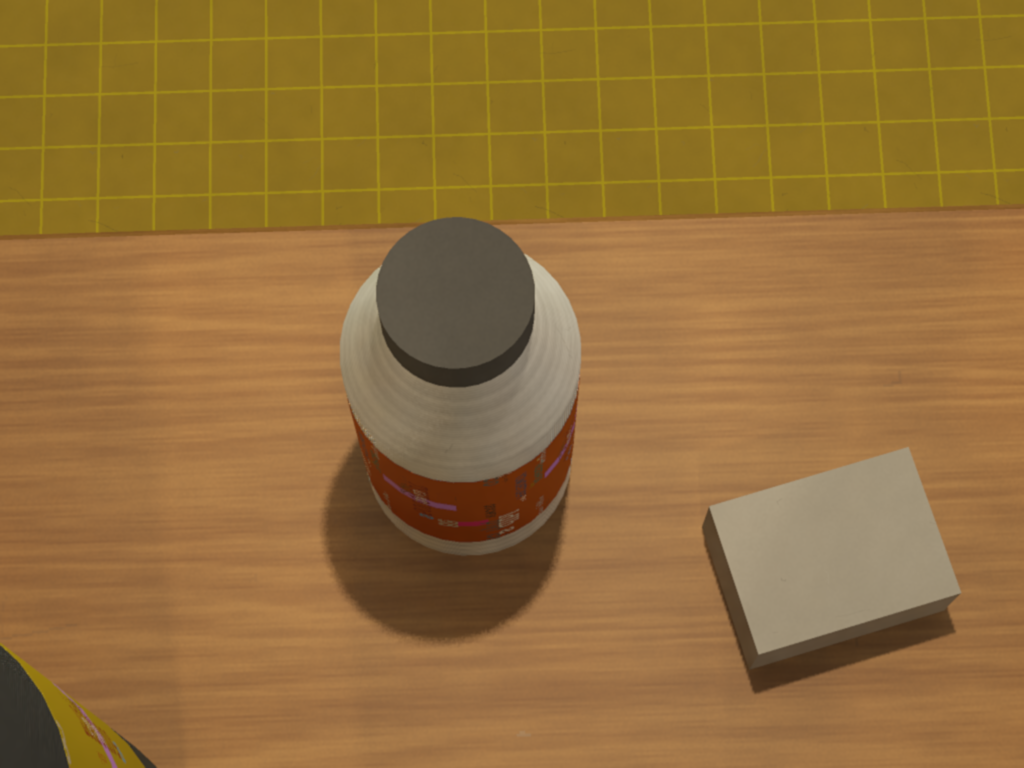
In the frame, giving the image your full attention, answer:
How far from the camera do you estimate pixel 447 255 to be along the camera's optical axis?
0.43 m

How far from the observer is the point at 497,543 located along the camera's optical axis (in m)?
0.53

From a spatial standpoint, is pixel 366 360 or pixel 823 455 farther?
pixel 823 455

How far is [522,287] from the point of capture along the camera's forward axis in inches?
16.88

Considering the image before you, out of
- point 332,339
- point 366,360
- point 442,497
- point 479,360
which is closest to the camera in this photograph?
point 479,360

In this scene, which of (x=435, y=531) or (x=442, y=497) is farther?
(x=435, y=531)

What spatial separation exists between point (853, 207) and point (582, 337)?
871 mm

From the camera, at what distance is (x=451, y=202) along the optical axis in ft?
4.60

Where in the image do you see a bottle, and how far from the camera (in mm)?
[463, 386], 436 mm

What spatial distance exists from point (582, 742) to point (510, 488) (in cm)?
7.7

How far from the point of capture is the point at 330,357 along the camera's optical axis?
0.55 m

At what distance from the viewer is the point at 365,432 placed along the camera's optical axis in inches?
18.48

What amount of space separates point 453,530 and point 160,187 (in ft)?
3.04

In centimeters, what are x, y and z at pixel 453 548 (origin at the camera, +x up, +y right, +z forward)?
(-3.9, -1.4, 53.4)

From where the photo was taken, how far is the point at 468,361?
42.5cm

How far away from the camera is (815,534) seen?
51.9 centimetres

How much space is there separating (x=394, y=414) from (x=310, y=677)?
10.5 cm

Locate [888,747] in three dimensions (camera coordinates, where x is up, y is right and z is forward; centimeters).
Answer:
(-8.4, 8.7, 52.8)
